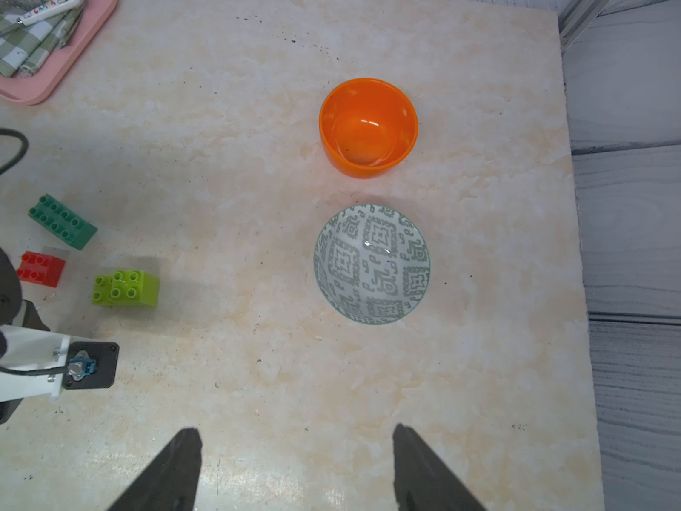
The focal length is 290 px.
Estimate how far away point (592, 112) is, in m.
0.376
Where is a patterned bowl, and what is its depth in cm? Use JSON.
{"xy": [370, 261], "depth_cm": 31.8}
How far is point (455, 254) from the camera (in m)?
0.336
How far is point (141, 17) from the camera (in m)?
0.400
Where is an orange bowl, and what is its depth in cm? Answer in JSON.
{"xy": [367, 119], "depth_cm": 34.3}
